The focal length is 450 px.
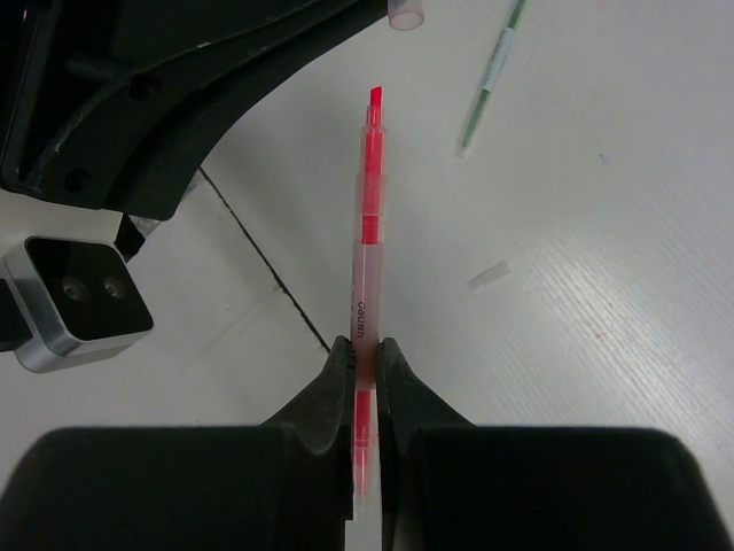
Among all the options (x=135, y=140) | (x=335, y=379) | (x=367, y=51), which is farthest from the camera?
(x=367, y=51)

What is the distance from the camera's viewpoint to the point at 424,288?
14.35 inches

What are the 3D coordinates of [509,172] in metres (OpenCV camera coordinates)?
(0.105, -0.081, 0.345)

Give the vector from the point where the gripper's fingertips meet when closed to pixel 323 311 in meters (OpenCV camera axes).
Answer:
(-0.040, 0.005, 0.240)

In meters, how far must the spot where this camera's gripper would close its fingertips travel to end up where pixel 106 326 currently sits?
0.091

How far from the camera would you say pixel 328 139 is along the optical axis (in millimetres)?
386

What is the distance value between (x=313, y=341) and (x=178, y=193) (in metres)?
0.246

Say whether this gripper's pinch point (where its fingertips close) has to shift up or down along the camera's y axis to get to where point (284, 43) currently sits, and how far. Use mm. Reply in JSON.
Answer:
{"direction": "up", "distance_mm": 92}

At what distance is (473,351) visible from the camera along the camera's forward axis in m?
0.354

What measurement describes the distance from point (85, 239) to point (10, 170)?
53mm

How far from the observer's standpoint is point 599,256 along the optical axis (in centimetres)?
32.8

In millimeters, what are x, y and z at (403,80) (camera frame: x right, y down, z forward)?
(25, -161, 367)

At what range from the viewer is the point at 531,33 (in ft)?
1.112

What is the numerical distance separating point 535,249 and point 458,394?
0.417ft

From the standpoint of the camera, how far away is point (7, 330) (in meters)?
0.136

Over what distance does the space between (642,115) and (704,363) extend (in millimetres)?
179

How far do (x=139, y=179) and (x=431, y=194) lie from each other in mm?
252

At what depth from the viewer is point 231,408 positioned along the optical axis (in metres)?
0.413

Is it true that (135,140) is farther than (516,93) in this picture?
No

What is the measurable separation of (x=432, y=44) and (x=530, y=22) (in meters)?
0.075

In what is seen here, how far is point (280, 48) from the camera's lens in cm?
13.2

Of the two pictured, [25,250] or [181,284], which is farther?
[181,284]

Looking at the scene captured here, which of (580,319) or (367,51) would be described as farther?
(367,51)

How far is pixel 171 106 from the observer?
0.129 m

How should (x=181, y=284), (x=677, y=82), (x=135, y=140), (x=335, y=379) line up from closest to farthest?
(x=335, y=379) < (x=135, y=140) < (x=677, y=82) < (x=181, y=284)

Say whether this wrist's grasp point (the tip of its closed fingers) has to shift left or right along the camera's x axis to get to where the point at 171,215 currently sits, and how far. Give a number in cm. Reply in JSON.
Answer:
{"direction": "left", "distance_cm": 7.2}

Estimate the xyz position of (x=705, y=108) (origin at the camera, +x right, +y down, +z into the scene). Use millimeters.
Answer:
(230, -117, 307)
